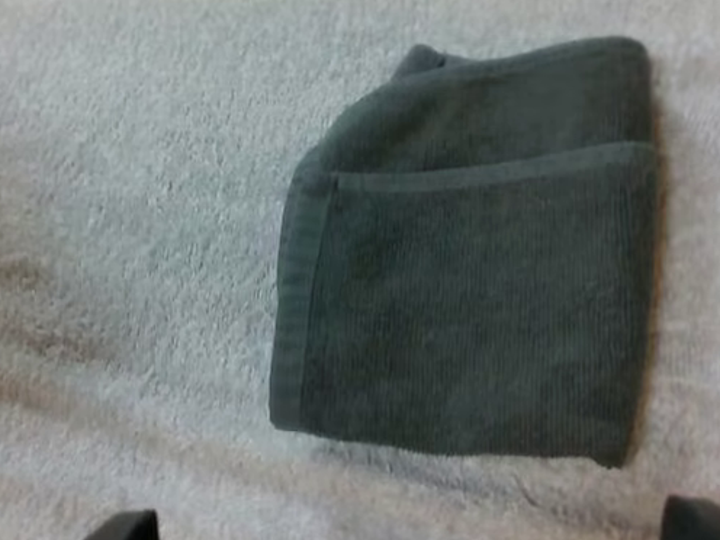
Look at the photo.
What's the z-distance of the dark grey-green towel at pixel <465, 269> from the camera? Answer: 0.372 m
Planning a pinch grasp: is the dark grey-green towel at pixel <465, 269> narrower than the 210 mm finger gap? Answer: yes
